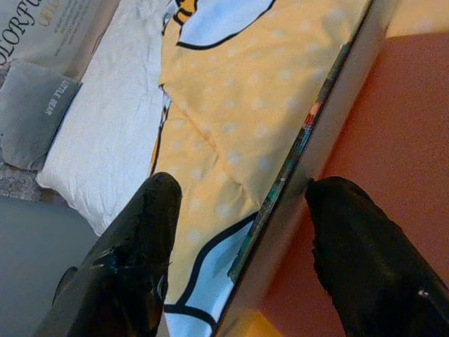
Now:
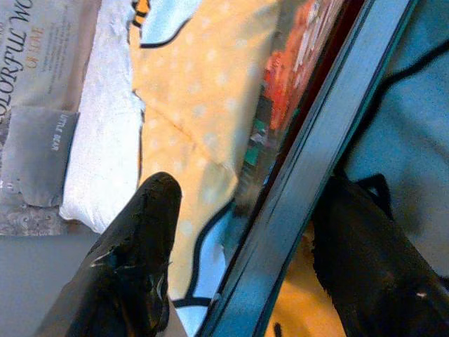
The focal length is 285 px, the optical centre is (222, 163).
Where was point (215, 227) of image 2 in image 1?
[222, 241]
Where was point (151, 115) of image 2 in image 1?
[175, 114]
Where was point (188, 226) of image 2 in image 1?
[195, 235]
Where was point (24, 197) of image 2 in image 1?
[3, 154]
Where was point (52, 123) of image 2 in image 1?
[52, 87]
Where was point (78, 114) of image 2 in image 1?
[81, 84]
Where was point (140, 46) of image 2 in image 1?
[177, 44]
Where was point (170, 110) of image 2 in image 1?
[197, 117]
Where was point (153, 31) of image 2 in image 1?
[194, 32]
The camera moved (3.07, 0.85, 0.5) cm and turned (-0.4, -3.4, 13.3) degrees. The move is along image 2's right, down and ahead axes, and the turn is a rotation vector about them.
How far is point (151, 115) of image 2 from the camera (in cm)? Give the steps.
Same point in image 1: (175, 114)
Lens distortion: small
Without the rotation = (175, 114) rotated by (0.4, 3.4, -13.3) degrees = (182, 123)
Disparity in x = 182 - 151 = 31 px
Pixels from centre = 182 - 222 = -40 px
Depth = (focal length × move right - pixels from centre × move ahead) / disparity = (285 × 3.07 - (-40) × 0.5) / 31 = (874.95 - (-20)) / 31 = 894.95 / 31 = 28.9 cm
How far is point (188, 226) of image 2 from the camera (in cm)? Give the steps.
Same point in image 1: (195, 235)
Lens distortion: small
Without the rotation = (195, 235) rotated by (0.4, 3.4, -13.3) degrees = (229, 235)
Disparity in x = 229 - 188 = 41 px
Pixels from centre = 229 - 222 = 7 px
Depth = (focal length × move right - pixels from centre × move ahead) / disparity = (285 × 3.07 - 7 × 0.5) / 41 = (874.95 - 3.5) / 41 = 871.45 / 41 = 21.3 cm
